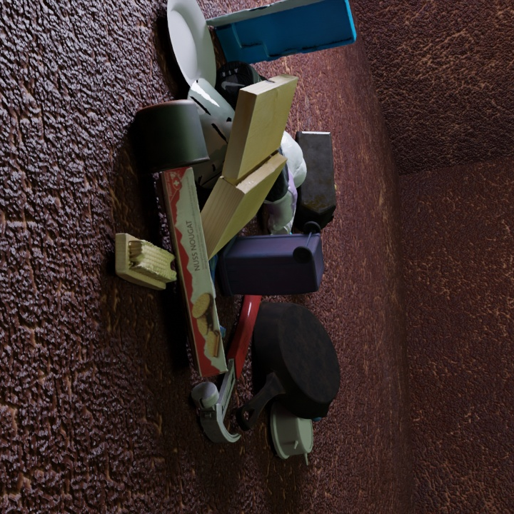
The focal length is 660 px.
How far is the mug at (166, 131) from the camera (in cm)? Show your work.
Edge pixels: (135, 145), (203, 130)
True size across the line of sight: about 9.2 cm
Size in pixels = sqrt((203 - 135)^2 + (145 - 130)^2) = 70 px
Depth = focal length * true size / size in pixels = 660 * 9.2 / 70 = 86.7 cm
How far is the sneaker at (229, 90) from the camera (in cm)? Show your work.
Edge pixels: (226, 62), (285, 194)
True size across the line of sight: about 26.5 cm
Size in pixels = sqrt((285 - 226)^2 + (194 - 62)^2) = 145 px
Depth = focal length * true size / size in pixels = 660 * 26.5 / 145 = 120.6 cm
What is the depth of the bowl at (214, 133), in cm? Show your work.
Edge pixels: (203, 78), (210, 189)
True size across the line of sight: about 17.5 cm
Size in pixels = sqrt((210 - 203)^2 + (189 - 78)^2) = 111 px
Depth = focal length * true size / size in pixels = 660 * 17.5 / 111 = 104.1 cm
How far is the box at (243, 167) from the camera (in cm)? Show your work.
Edge pixels: (271, 77), (214, 255)
True size across the line of sight: about 28.7 cm
Size in pixels = sqrt((271 - 214)^2 + (255 - 77)^2) = 187 px
Depth = focal length * true size / size in pixels = 660 * 28.7 / 187 = 101.3 cm
